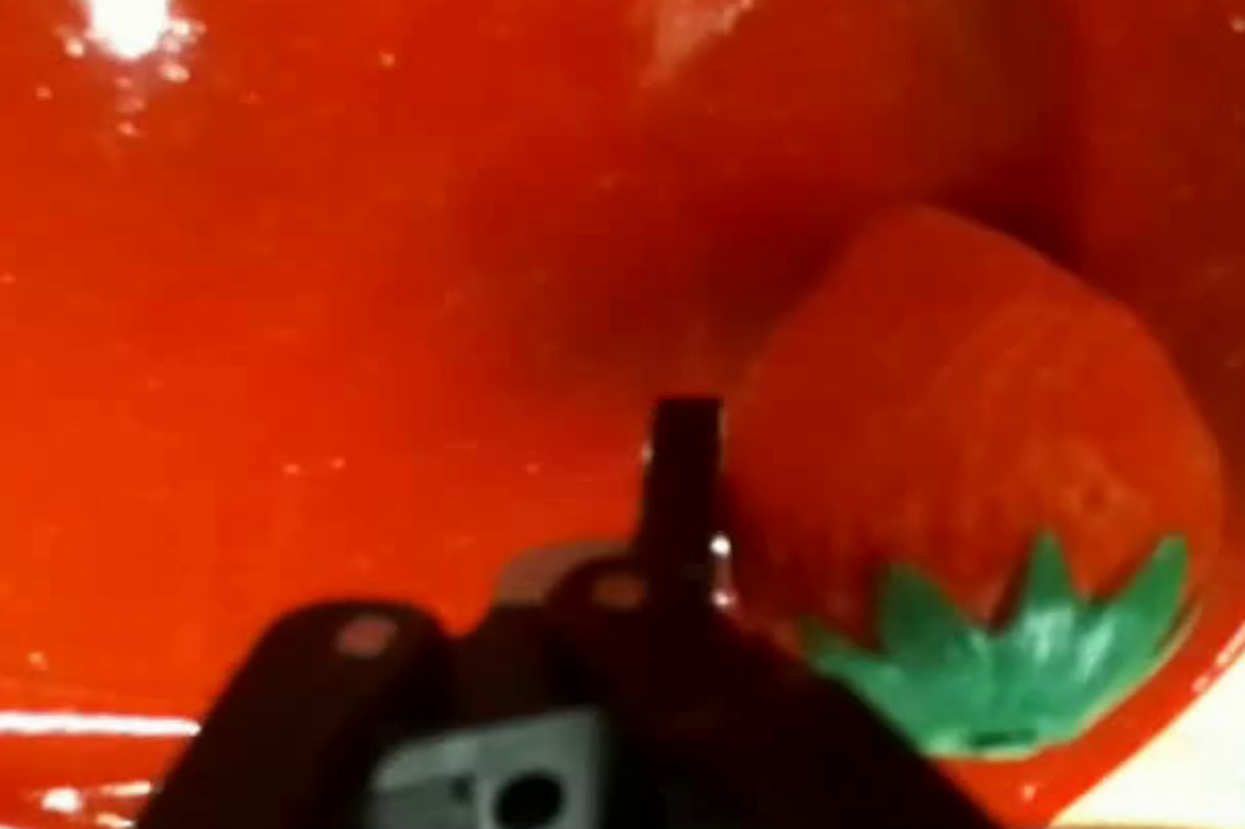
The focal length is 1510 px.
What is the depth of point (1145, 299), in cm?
15.0
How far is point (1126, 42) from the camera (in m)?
0.14
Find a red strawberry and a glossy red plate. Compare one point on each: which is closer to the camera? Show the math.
Red strawberry: at (968, 441), depth ~ 12.8 cm
Glossy red plate: at (73, 297), depth ~ 15.8 cm
Depths: 12.8 < 15.8
Answer: red strawberry
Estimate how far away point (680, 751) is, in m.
0.10
